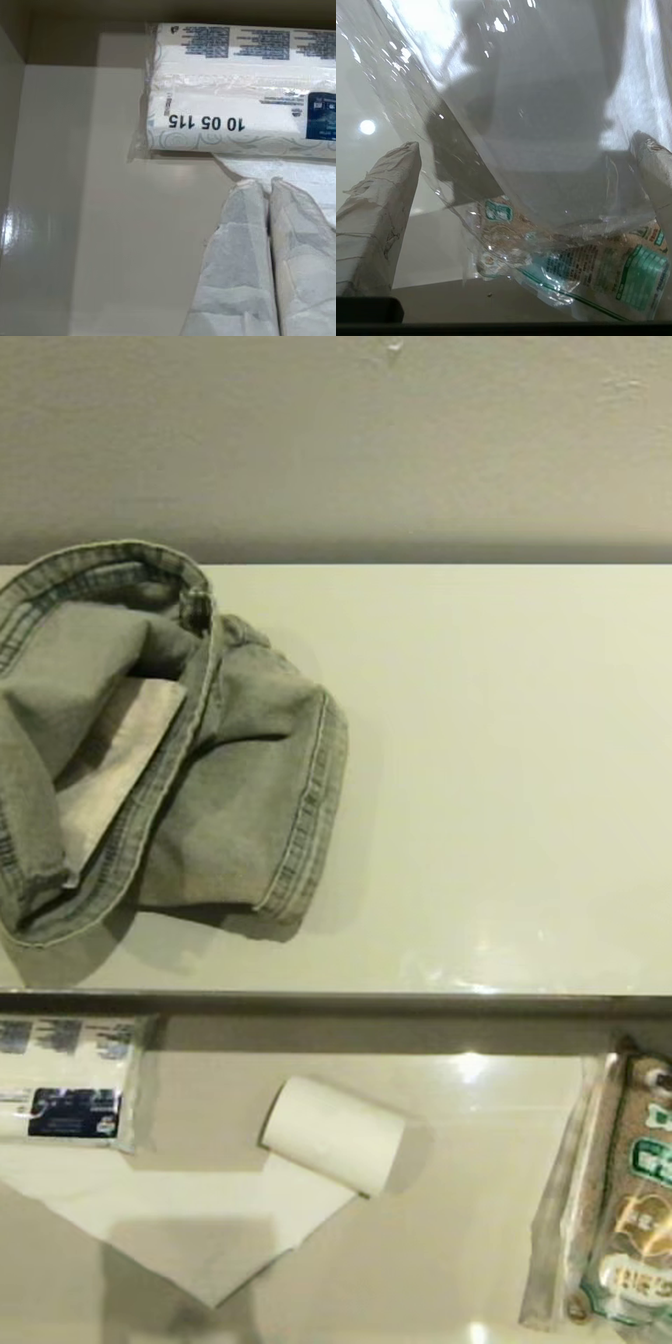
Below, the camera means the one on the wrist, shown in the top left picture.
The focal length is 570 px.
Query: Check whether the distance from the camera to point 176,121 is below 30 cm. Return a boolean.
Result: False
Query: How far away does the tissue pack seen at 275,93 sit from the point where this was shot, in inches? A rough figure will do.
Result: 17 in
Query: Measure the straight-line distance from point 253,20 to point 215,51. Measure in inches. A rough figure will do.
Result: 2 in
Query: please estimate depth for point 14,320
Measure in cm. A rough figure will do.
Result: 44 cm
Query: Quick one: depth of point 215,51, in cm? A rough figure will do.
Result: 45 cm
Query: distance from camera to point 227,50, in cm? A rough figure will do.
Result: 45 cm
